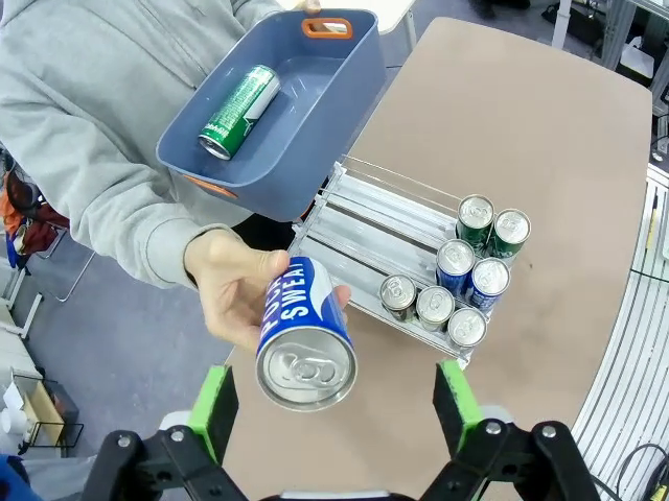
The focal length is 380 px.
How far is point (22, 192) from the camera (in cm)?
162.9
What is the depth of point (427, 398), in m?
0.565
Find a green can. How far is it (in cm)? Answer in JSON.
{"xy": [475, 209], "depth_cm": 49.9}
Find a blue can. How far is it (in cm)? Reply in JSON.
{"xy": [491, 277], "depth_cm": 46.3}
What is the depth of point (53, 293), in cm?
206.6
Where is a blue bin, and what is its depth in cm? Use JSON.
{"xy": [289, 169], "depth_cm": 36.1}
